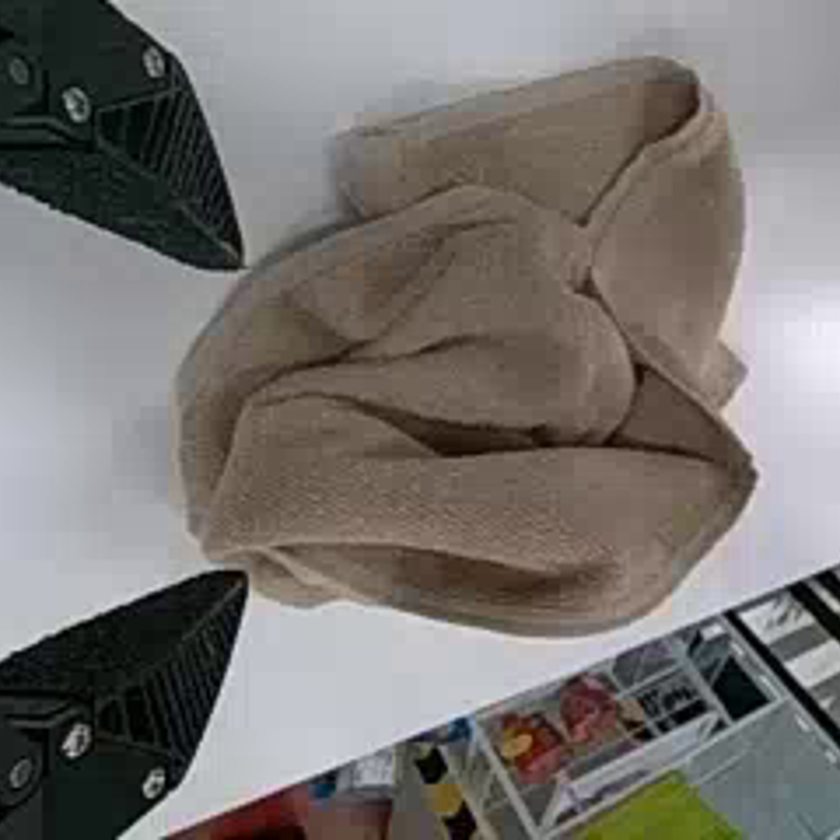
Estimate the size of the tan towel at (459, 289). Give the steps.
Physical size ≈ 18.0 cm
Endpoints: (451, 108), (476, 625)
Size in pixels = √((476 - 451)² + (625 - 108)²) = 518 px
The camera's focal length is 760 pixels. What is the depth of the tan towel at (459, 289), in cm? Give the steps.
Distance from the camera = focal length × physical size / size in pixels = 760 × 18.0 / 518 = 26.4 cm
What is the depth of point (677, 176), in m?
0.34
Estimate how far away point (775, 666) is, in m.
2.15
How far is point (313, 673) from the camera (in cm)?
44.3
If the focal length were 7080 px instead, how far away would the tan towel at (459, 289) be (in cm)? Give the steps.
Distance from the camera = focal length × physical size / size in pixels = 7080 × 18.0 / 518 = 246.0 cm
